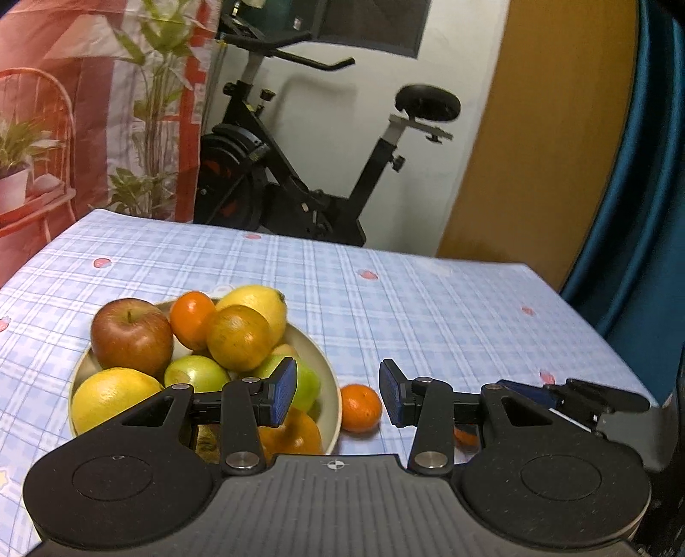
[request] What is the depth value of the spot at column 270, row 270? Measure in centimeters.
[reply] Approximately 38.3 centimeters
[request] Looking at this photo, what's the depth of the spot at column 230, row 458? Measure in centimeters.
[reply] Approximately 6.0 centimeters
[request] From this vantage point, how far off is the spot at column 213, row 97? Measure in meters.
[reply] Approximately 1.220 meters
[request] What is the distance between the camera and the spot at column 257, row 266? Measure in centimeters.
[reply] Approximately 38.4 centimeters
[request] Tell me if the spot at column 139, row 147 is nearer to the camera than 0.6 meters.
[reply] No
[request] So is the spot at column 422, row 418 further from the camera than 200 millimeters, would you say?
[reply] No
